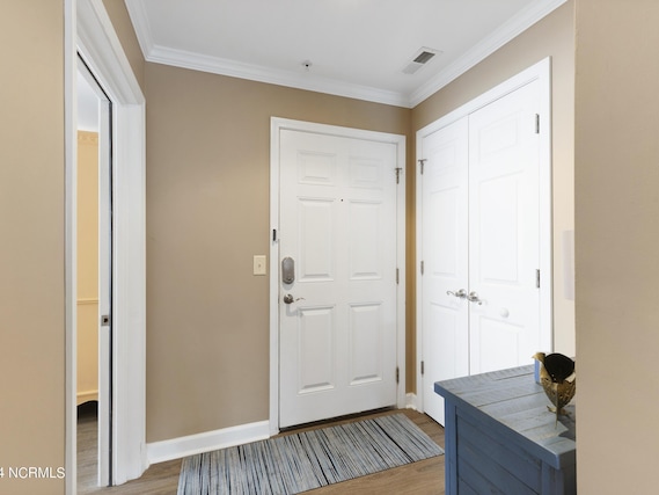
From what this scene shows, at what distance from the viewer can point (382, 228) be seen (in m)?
2.49

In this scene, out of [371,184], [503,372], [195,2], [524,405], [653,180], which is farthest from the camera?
[371,184]

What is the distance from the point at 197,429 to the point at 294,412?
1.99 ft

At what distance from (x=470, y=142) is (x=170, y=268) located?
196 centimetres

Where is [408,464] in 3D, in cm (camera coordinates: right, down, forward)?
(45, 124, 190)

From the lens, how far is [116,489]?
67.6 inches

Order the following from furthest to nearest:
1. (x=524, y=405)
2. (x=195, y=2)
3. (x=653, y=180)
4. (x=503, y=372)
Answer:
(x=195, y=2) > (x=503, y=372) > (x=524, y=405) > (x=653, y=180)

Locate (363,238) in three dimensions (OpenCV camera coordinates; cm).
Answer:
(25, -7, 244)

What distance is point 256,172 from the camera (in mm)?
2162

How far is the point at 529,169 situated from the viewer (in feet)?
5.38

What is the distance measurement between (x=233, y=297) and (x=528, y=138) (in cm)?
187

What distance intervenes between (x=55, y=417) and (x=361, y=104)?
2.36 meters

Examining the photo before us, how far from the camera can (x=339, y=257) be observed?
7.78 ft

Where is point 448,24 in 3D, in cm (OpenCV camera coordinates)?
(63, -117, 174)

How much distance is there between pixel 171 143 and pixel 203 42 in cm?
59

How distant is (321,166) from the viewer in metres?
2.32

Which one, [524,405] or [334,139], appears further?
[334,139]

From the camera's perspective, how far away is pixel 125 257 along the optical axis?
175 cm

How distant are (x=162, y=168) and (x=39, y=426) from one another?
4.98 ft

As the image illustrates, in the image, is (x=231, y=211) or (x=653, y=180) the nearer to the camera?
(x=653, y=180)

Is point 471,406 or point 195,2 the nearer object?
point 471,406

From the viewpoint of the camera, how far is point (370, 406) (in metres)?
2.45

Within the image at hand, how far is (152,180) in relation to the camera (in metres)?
1.94
